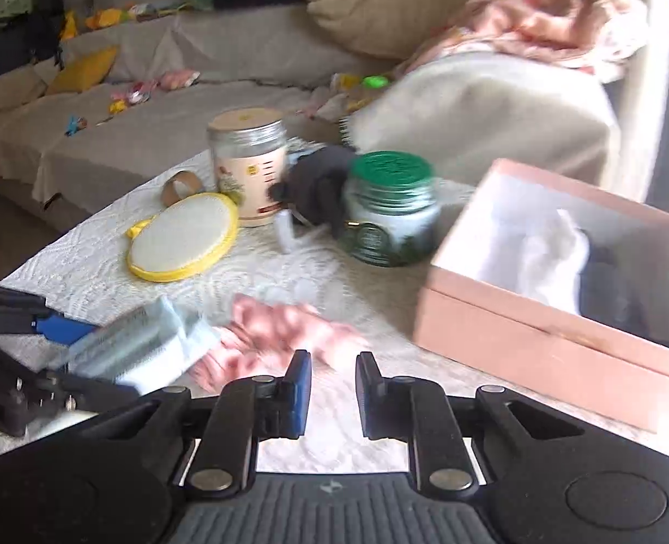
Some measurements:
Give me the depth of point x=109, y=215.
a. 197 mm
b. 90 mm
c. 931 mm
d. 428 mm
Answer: d
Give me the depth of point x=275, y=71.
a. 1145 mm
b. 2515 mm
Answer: a
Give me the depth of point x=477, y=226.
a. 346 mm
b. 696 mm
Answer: a
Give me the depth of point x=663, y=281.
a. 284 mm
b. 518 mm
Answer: a
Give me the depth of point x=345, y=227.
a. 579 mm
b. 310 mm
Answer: b
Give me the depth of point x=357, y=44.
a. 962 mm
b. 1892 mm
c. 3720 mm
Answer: a
